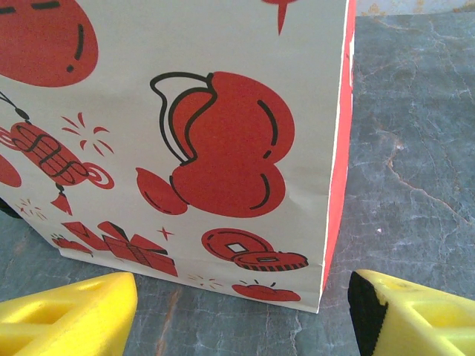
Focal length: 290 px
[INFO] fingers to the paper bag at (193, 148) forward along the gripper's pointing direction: 2.5 cm
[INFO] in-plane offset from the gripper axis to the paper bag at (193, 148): Left by 1.5 cm, then up by 3.8 cm
